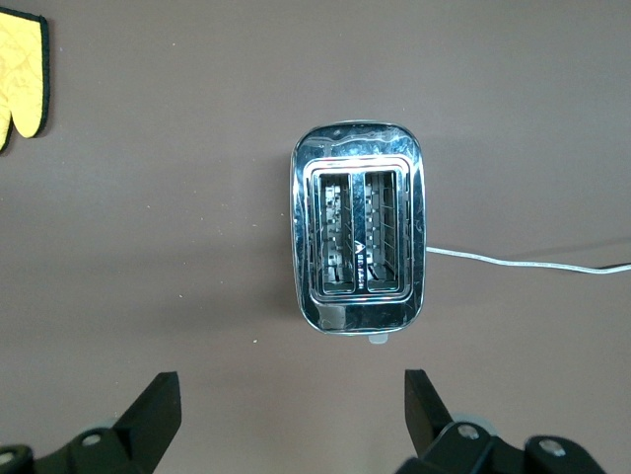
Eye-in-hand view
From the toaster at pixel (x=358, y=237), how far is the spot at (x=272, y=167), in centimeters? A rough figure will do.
23 cm.

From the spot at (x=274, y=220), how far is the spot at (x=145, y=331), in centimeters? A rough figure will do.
29 cm.

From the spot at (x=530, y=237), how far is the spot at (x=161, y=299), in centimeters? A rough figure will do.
61 cm.

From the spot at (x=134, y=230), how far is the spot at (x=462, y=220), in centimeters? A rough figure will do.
53 cm.

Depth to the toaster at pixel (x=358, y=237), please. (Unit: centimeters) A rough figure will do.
44 cm.

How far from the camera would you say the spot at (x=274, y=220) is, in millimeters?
616 mm.

